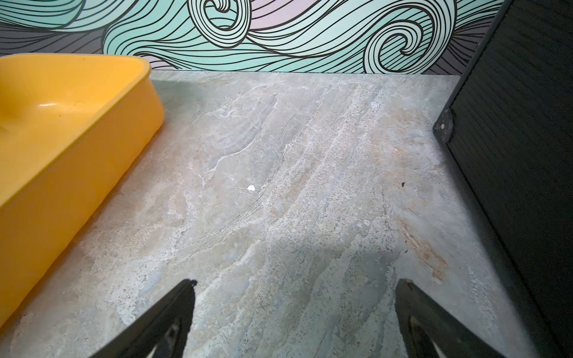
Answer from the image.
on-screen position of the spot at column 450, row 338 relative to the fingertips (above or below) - below
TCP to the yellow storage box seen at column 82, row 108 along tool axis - 26 cm
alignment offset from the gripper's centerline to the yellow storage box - left 33 cm / up 4 cm
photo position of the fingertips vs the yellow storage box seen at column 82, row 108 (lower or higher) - lower
